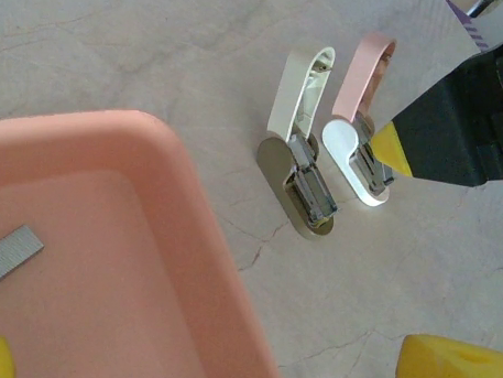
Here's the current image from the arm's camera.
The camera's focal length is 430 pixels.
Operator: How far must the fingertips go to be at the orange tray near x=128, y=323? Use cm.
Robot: Measured from the fingertips, the orange tray near x=128, y=323 is 10.2 centimetres away.
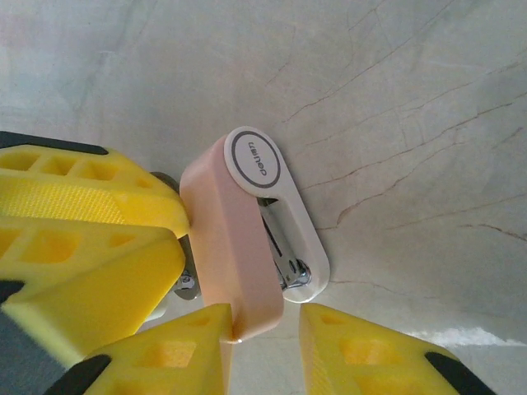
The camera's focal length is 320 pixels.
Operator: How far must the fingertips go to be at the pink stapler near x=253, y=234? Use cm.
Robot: Measured from the fingertips, the pink stapler near x=253, y=234 is 2.5 centimetres away.
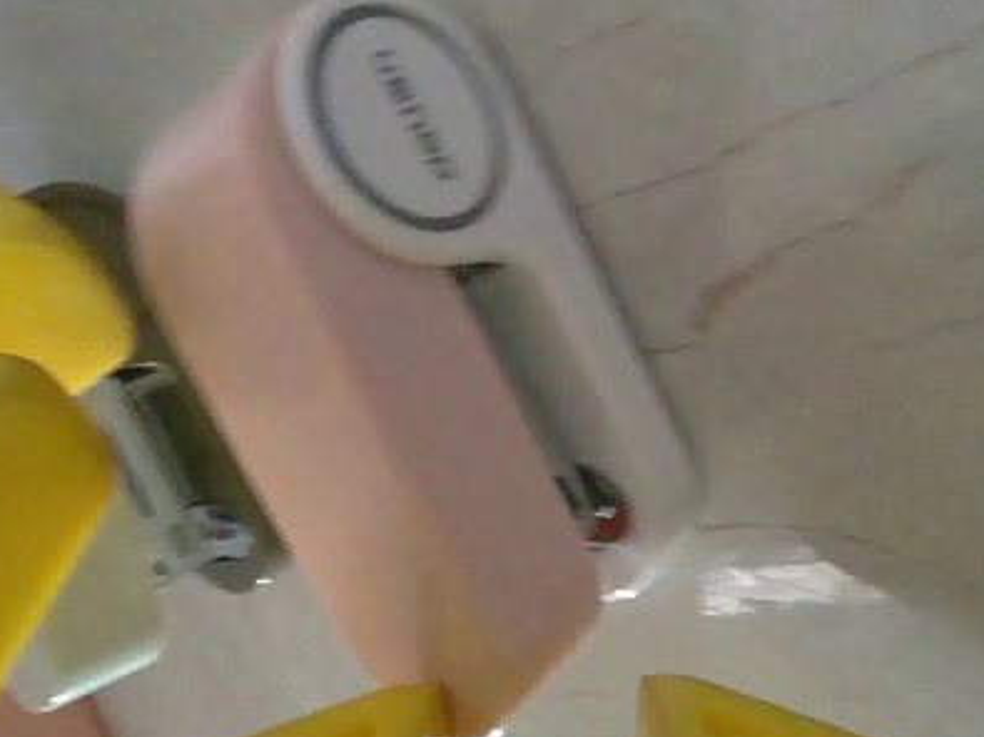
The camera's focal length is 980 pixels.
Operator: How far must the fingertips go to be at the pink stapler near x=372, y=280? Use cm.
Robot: Measured from the fingertips, the pink stapler near x=372, y=280 is 4.5 centimetres away.
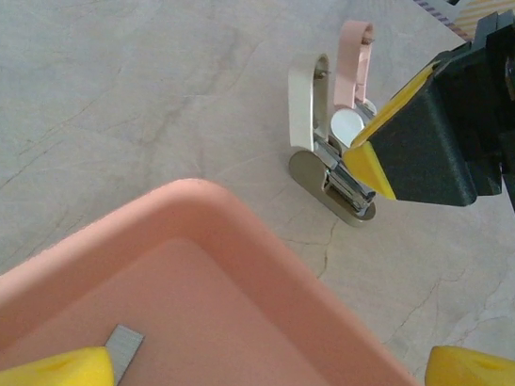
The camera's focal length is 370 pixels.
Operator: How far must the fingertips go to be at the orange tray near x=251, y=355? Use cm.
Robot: Measured from the fingertips, the orange tray near x=251, y=355 is 8.6 centimetres away.
